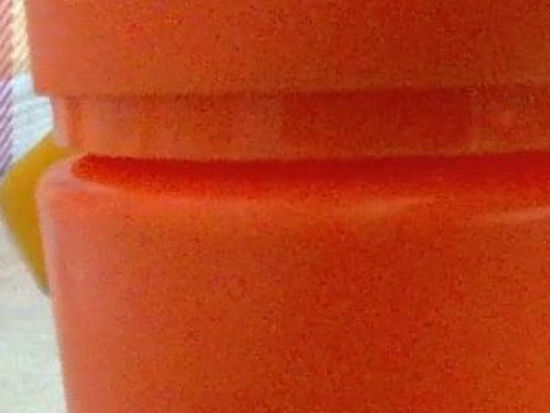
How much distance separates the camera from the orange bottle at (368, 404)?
~4.6 centimeters.
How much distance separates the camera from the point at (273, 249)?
~4.5 centimeters.
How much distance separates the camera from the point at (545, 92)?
~4.6 centimeters.
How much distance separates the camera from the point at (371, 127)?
~4.6 centimeters.
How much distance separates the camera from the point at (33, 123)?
~70.0 centimeters.
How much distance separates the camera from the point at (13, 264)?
~56.0 centimeters.
